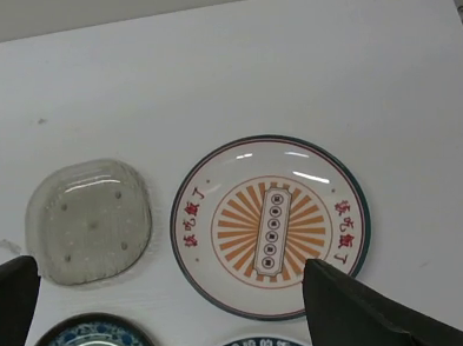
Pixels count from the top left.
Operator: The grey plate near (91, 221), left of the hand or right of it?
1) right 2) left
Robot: 2
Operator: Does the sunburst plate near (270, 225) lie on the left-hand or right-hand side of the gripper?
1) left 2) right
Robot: 2
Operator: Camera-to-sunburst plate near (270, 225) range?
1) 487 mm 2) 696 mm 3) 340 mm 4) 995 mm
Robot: 1
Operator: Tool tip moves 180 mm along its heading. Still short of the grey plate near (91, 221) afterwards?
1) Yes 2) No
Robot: 1
